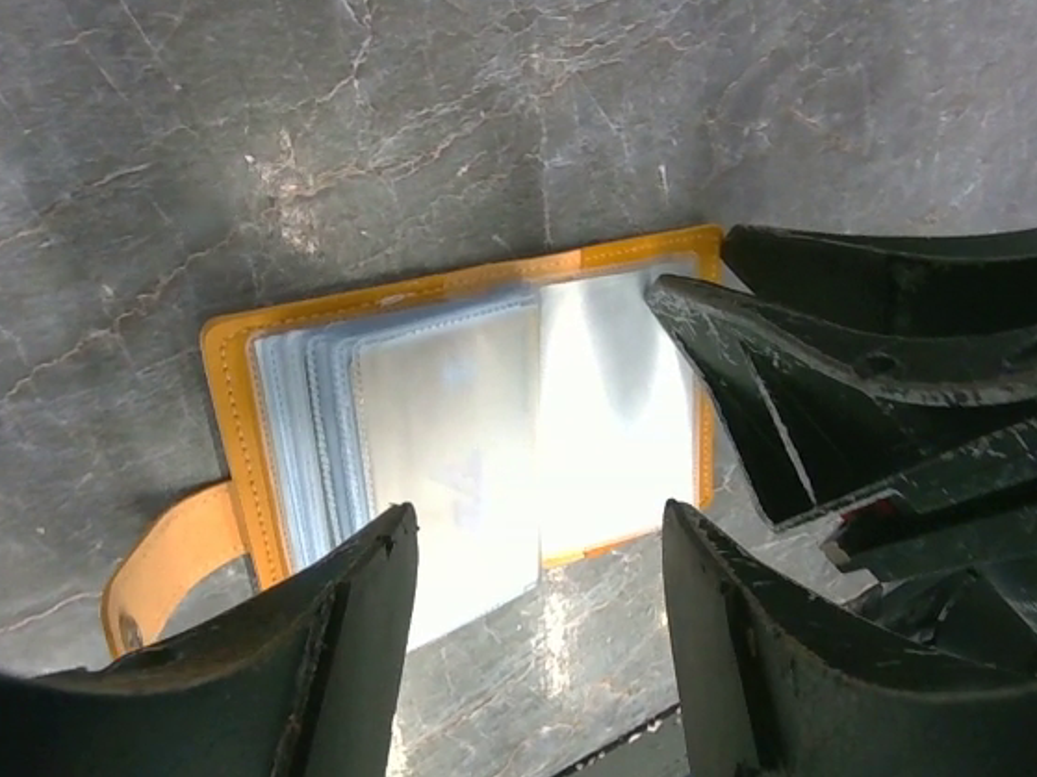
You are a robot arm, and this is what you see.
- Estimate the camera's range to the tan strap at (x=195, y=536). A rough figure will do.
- Approximately 173 millimetres
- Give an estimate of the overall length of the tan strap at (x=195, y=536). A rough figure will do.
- Approximately 42 millimetres
